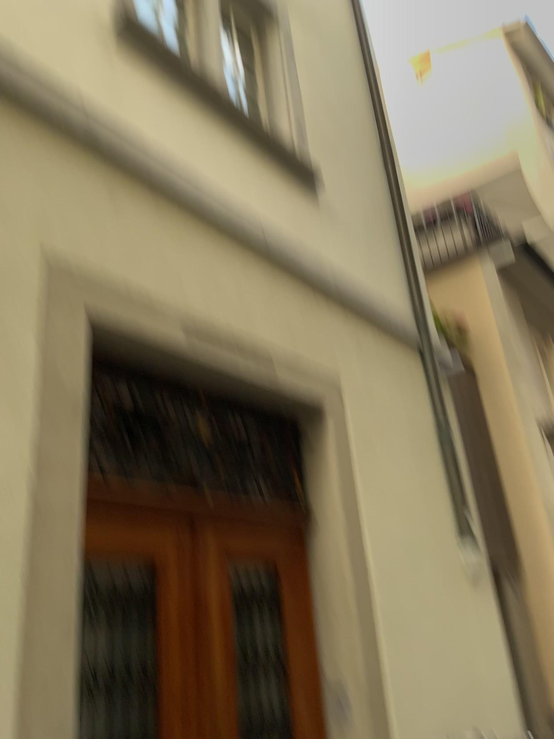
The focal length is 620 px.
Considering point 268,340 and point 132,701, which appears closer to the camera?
point 132,701

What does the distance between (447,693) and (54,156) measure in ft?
11.7

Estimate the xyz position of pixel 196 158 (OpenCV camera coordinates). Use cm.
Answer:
(-43, -111, 328)

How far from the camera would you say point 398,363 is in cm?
461

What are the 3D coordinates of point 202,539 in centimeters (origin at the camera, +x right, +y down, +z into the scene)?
(-35, 80, 286)

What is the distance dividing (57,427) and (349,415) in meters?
1.99

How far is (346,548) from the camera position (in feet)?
11.0

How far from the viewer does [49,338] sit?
221 cm

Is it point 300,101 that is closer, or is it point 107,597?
point 107,597

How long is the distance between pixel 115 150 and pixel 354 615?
2570 mm

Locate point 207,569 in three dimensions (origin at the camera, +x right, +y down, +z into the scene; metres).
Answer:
(-0.32, 0.92, 2.84)

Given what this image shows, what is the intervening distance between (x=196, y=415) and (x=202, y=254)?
80cm

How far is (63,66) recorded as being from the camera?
2.70 meters

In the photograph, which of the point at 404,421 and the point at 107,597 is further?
the point at 404,421

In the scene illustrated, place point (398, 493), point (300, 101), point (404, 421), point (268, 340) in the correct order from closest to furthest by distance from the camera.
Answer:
point (268, 340), point (398, 493), point (404, 421), point (300, 101)

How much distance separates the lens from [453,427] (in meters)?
4.91

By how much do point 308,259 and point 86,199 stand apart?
1.69 metres

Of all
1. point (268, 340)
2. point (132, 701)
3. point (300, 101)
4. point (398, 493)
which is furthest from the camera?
point (300, 101)

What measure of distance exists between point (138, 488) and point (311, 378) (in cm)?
130

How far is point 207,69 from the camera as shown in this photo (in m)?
4.05

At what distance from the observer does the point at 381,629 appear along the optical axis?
3.25m

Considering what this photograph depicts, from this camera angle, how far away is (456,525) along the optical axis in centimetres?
445

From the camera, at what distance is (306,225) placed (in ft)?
13.5
